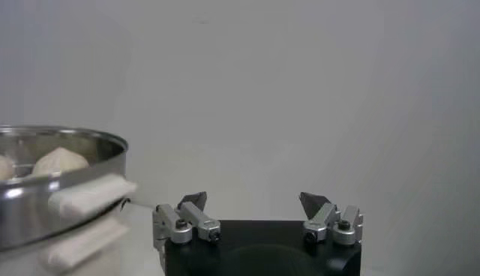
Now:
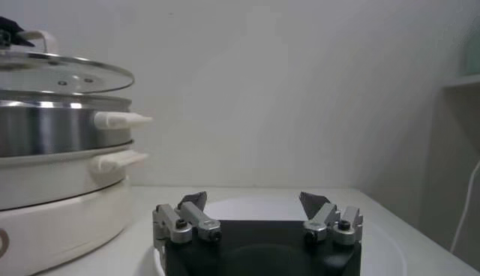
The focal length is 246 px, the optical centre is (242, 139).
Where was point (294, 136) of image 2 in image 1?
[336, 192]
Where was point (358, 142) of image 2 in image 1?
[426, 219]
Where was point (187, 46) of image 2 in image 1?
[218, 64]
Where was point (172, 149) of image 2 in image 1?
[190, 178]
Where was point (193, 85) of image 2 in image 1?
[220, 111]
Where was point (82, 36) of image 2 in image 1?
[113, 42]
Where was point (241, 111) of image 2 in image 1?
[273, 150]
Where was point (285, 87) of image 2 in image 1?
[333, 129]
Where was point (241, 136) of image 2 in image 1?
[269, 179]
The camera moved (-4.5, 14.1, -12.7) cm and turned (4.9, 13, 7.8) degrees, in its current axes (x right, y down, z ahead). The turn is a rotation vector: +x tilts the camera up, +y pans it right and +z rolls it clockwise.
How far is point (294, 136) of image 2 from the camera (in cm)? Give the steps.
Same point in image 1: (336, 192)
Lens distortion: small
Corrected for the turn = (336, 192) rotated by (-4.9, -13, -7.8) degrees = (285, 201)
Disparity in y = 201 - 136 = 65 px
Pixels from centre = 201 - 139 = 62 px
Depth = (focal length * move down - pixels from centre * move ahead) / disparity = (246 * 14.1 - 62 * (-12.7)) / 65 = (3468.6 - (-787.4)) / 65 = 4256 / 65 = 65.5 cm
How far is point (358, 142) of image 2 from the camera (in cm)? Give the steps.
Same point in image 1: (426, 219)
Lens distortion: small
Corrected for the turn = (426, 219) rotated by (-4.9, -13, -7.8) degrees = (363, 211)
Disparity in y = 211 - 142 = 69 px
Pixels from centre = 211 - 139 = 72 px
Depth = (focal length * move down - pixels from centre * move ahead) / disparity = (246 * 14.1 - 72 * (-12.7)) / 69 = (3468.6 - (-914.4)) / 69 = 4383 / 69 = 63.5 cm
